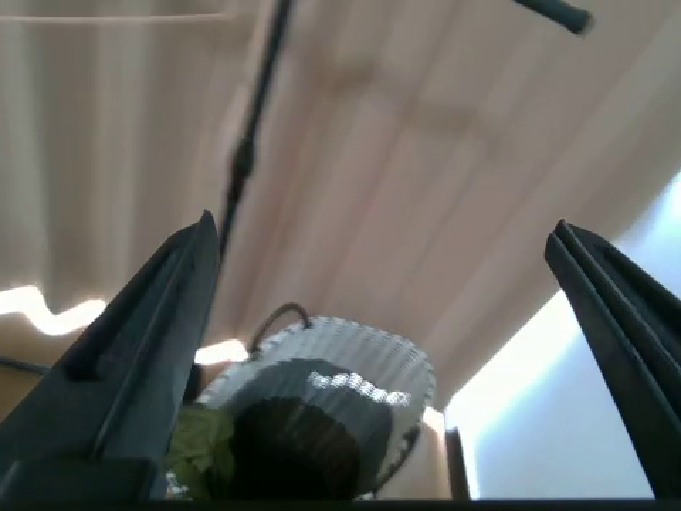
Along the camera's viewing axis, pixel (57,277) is 113.2 centimeters out.
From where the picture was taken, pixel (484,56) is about 77.8 centimeters away.
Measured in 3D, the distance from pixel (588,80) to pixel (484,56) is 19.5 centimeters.
